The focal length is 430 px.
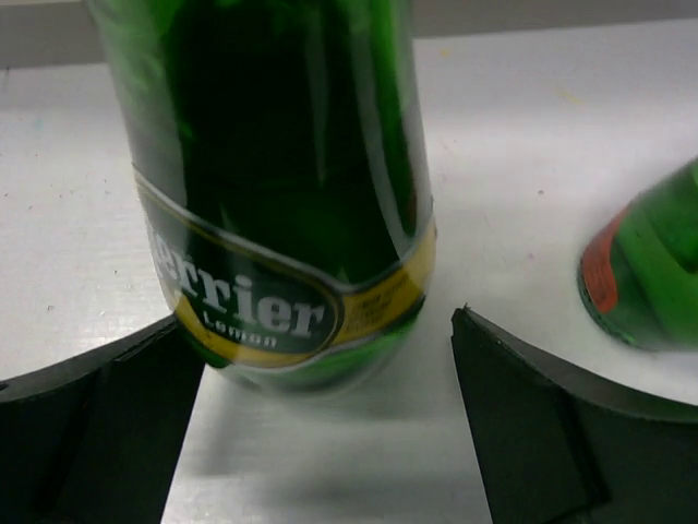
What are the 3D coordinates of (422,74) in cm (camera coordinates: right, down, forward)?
(4.0, -10.0, 22.4)

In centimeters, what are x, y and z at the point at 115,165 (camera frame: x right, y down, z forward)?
(-10.9, -4.7, 19.8)

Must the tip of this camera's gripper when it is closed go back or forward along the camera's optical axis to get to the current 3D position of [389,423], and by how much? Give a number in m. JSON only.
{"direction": "forward", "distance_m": 0.020}

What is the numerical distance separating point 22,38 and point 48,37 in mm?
13

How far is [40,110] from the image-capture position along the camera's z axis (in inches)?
8.09

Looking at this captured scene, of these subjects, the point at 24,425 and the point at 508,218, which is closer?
the point at 24,425

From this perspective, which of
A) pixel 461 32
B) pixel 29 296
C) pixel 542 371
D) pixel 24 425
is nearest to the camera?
pixel 24 425

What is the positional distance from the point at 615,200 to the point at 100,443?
229mm

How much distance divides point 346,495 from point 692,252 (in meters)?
0.14

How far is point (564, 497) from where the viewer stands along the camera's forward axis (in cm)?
7.2

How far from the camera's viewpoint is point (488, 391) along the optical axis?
4.34 inches

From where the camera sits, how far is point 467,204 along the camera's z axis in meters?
0.20

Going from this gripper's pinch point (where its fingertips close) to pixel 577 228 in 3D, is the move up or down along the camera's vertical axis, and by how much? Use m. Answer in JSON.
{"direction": "up", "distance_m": 0.035}

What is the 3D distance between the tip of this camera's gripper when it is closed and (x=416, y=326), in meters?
0.05

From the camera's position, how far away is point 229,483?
0.525ft

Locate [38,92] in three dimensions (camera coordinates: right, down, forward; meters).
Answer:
(-0.152, -0.085, 0.208)

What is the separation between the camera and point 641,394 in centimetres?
7.7

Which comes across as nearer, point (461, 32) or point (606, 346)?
point (606, 346)

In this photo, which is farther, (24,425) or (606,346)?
(606,346)

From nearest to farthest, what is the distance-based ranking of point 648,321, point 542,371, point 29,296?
point 542,371
point 648,321
point 29,296

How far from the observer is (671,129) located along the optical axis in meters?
0.22

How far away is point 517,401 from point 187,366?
9.2cm

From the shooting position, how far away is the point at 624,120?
0.22 metres

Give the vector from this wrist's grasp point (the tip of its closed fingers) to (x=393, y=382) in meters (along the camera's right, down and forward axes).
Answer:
(0.025, 0.030, 0.025)

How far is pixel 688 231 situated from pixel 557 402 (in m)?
0.09

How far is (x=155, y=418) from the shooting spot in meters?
0.11

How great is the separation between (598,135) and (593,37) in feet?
0.22
